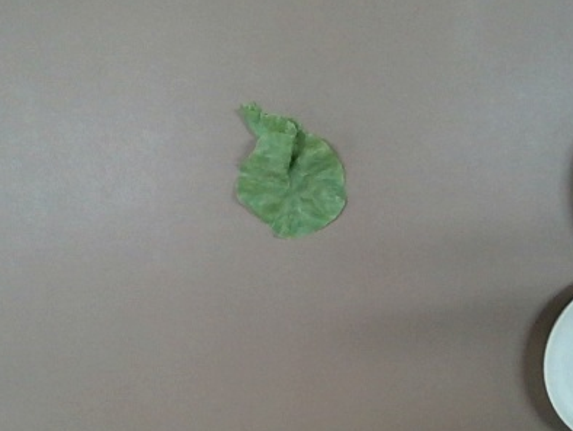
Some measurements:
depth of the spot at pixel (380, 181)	60.4 cm.
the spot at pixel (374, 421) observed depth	61.2 cm.
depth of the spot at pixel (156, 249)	60.3 cm.
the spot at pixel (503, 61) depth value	60.2 cm.
